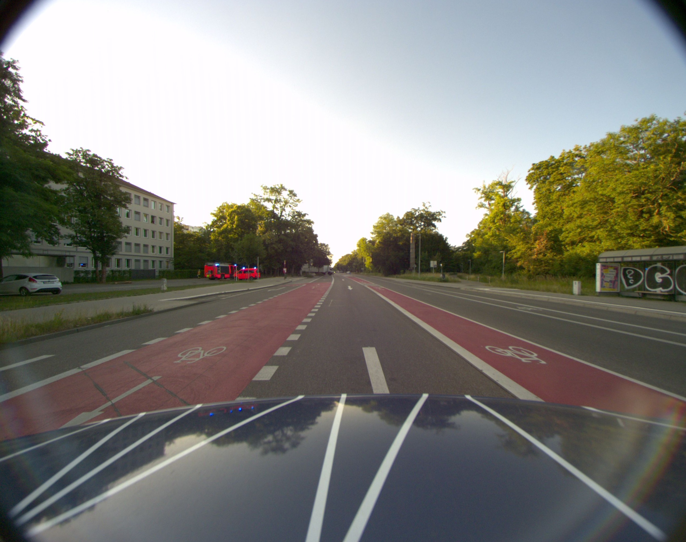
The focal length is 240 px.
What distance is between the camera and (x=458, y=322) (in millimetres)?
7787

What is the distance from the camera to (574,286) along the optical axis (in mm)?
16629

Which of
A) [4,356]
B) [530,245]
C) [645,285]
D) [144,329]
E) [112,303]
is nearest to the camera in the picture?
[4,356]

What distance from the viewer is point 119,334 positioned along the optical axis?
23.1 ft

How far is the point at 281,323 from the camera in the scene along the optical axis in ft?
25.8

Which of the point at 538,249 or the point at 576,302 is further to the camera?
the point at 538,249

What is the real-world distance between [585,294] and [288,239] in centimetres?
4686

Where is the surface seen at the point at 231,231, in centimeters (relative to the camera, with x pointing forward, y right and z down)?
(5739, -2689, -1014)

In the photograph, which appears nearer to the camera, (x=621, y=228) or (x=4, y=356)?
(x=4, y=356)

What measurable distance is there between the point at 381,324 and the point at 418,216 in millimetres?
64130

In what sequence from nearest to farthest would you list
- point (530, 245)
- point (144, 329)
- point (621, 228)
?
point (144, 329) < point (621, 228) < point (530, 245)

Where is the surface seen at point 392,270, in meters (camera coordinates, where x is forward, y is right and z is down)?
(67.42, 13.56, -0.78)

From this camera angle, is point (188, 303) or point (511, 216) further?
point (511, 216)

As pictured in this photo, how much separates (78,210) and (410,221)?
209 ft

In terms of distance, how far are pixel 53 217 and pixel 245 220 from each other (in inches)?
1692

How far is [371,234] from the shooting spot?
78.6 m

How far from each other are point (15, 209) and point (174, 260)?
152 ft

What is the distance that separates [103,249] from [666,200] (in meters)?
59.3

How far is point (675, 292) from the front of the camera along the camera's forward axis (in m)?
13.6

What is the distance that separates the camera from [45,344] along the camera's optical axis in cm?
604

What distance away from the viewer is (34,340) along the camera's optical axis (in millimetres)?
5984

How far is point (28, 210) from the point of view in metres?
13.3

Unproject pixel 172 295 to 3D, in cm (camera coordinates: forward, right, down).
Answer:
(1595, -1138, 147)
